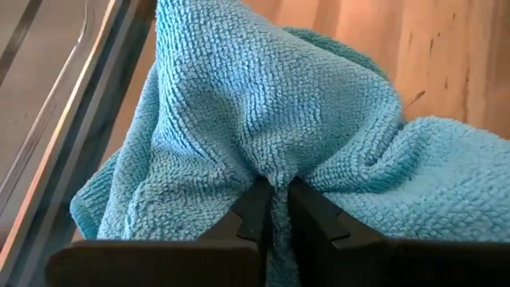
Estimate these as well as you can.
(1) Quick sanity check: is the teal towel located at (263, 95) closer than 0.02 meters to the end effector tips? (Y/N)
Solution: N
